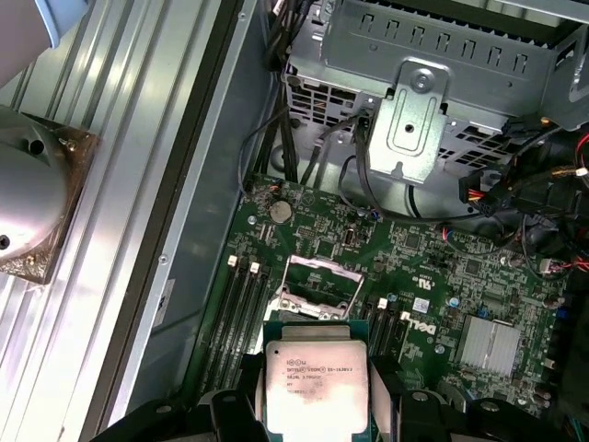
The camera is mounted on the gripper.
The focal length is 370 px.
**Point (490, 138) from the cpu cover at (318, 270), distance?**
About 17.5 centimetres.

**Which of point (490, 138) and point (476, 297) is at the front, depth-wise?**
Point (490, 138).

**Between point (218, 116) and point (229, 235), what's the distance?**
About 16.0 centimetres.

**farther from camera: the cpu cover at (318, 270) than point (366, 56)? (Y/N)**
Y.

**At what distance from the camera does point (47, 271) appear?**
About 35.5 centimetres.

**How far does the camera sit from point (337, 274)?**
About 33.1 centimetres.

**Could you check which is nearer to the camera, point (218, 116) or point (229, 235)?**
Point (218, 116).

